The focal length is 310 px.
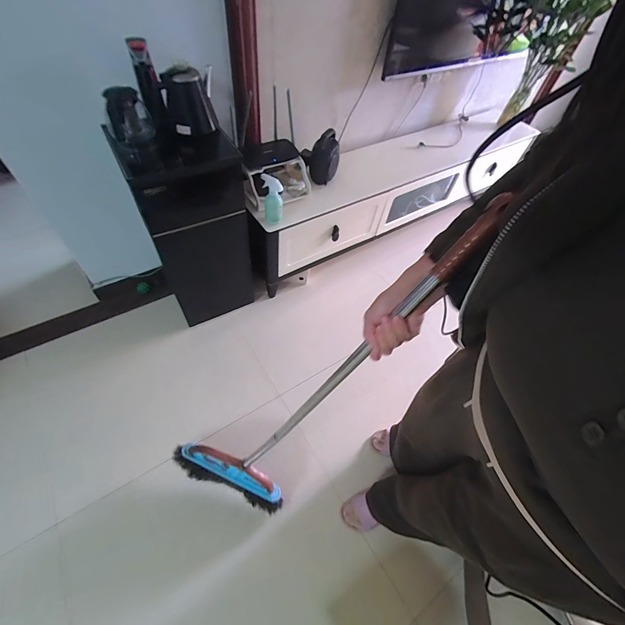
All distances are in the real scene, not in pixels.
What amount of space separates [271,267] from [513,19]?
1896mm

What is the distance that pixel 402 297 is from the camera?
44.3 centimetres

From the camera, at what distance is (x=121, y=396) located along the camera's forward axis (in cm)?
123.0

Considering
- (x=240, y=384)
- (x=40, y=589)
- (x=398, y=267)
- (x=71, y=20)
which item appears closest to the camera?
(x=71, y=20)

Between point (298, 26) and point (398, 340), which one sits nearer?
point (398, 340)

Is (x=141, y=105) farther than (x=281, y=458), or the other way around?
(x=281, y=458)

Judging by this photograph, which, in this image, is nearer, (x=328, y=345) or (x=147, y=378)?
(x=147, y=378)

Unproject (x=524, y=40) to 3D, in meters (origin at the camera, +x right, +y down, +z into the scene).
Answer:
(1.178, -1.511, 1.752)

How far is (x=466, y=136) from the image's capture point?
72.24 inches

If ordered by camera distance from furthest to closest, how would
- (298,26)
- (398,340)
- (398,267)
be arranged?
(398,267) → (298,26) → (398,340)

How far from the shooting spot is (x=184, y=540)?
3.134ft

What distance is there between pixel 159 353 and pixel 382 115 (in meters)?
1.56

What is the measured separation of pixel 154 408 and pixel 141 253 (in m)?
0.67

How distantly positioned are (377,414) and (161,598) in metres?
0.85

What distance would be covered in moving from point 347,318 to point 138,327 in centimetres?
101.8

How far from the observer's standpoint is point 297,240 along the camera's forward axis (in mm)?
1320

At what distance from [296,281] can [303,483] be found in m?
0.90

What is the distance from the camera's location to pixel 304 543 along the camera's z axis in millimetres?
1057

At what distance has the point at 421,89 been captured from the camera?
163.2 cm

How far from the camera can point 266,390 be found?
1.51 meters

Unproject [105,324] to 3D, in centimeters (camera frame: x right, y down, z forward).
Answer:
(-90.4, 5.2, 137.6)

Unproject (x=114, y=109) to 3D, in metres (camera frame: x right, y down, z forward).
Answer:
(-0.518, -0.532, 0.825)

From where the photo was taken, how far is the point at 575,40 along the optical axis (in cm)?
163.8
